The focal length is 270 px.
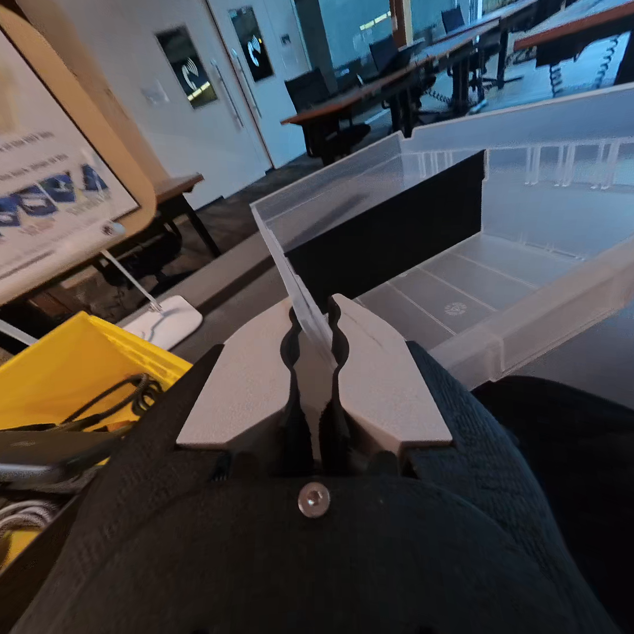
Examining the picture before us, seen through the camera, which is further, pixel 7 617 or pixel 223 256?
pixel 223 256

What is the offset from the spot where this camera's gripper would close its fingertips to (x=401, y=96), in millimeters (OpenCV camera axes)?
(841, -2186, 2506)

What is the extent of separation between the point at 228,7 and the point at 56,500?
5645mm

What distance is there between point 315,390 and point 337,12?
5996 mm

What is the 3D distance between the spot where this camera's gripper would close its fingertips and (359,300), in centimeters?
12.1

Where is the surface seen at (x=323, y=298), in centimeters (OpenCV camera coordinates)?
(0.6, -1.7, 24.9)

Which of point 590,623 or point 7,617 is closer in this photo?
point 590,623

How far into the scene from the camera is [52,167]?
0.296 metres

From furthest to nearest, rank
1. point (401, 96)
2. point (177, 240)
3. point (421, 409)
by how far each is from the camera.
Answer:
point (401, 96) > point (177, 240) > point (421, 409)

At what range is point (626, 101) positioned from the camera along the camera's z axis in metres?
0.146

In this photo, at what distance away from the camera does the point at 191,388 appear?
7.7 centimetres

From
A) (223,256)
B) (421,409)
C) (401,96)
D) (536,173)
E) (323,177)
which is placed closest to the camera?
(421,409)

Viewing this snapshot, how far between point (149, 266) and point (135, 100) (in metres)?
3.303

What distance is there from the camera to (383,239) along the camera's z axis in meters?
0.236

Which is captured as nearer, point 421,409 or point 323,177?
point 421,409

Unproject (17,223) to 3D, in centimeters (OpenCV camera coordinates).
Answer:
(-32.3, -10.1, 28.7)

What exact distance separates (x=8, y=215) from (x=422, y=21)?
7.071 metres

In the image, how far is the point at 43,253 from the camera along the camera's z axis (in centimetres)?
30.1

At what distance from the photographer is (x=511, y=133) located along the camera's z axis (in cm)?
20.7

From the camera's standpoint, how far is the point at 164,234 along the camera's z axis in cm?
169.4

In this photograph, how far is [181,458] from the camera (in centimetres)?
6.0

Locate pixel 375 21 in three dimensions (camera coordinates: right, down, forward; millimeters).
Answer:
(961, -4823, 4338)

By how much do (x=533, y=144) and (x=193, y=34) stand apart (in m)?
5.214

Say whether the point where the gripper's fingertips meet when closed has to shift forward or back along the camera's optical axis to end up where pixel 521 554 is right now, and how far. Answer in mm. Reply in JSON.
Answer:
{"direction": "back", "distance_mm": 101}

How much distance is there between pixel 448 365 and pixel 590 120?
18.3 cm

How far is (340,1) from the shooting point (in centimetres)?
398.8

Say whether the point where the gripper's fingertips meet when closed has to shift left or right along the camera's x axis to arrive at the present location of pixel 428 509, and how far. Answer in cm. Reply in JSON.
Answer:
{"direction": "right", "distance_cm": 2.1}
